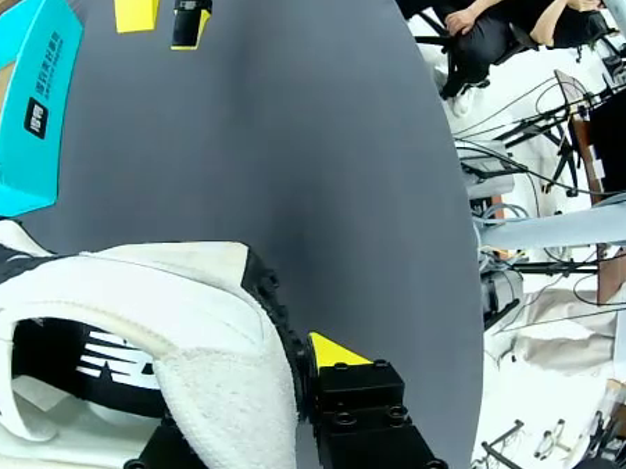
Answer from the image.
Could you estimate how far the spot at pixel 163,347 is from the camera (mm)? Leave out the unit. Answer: 59
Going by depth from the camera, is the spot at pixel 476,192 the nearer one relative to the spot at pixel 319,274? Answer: No.
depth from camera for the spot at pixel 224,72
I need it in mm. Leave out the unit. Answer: 401
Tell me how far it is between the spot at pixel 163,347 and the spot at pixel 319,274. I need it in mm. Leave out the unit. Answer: 347
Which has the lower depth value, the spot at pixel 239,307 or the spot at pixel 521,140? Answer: spot at pixel 239,307
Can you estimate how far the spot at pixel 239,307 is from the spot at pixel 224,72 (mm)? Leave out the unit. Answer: 440
